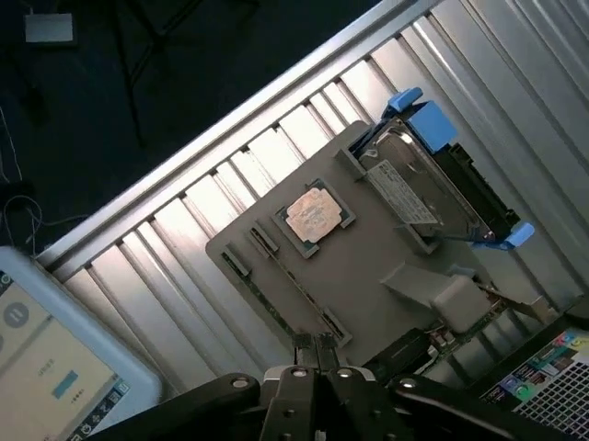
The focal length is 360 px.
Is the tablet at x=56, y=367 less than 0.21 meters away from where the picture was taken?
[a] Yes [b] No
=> [b]
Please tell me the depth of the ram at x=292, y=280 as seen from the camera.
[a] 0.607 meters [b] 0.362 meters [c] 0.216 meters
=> [b]
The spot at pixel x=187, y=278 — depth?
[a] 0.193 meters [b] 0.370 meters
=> [b]
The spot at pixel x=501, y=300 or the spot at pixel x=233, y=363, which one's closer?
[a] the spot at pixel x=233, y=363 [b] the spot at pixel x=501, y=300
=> [b]
